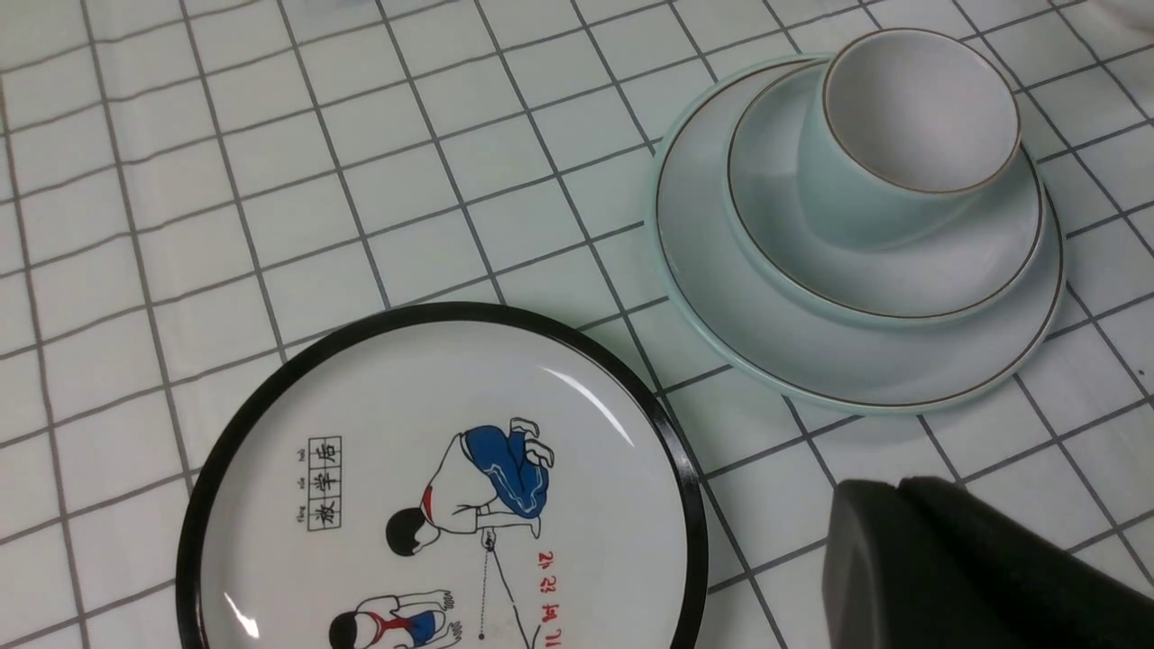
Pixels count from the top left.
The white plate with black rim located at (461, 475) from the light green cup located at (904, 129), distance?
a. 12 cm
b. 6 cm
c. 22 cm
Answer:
c
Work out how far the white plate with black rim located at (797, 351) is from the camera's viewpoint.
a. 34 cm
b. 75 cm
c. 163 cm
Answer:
a
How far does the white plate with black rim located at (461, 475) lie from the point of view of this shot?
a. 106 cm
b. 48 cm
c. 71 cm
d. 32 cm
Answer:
d
